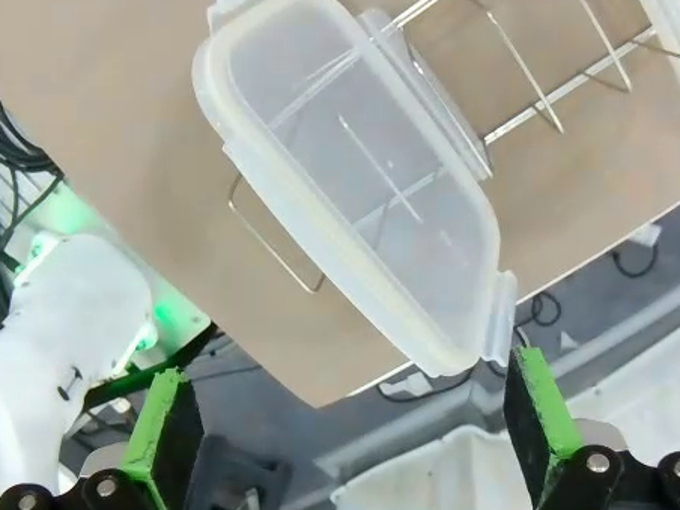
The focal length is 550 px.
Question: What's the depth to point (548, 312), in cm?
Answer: 143.5 cm.

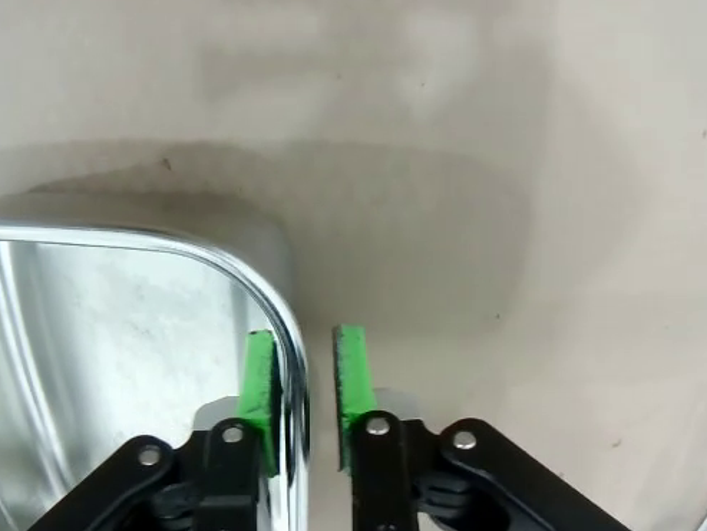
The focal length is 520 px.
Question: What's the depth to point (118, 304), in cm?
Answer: 16.2 cm.

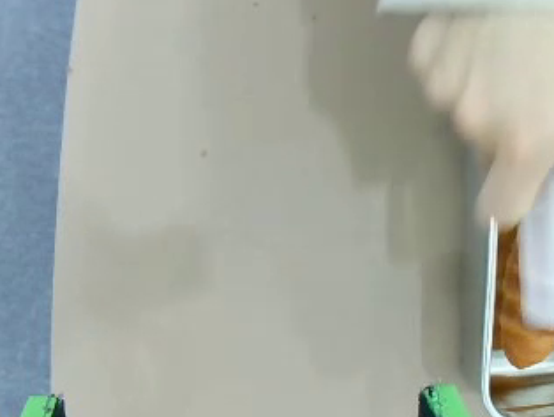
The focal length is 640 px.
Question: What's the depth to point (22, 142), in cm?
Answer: 116.7 cm.

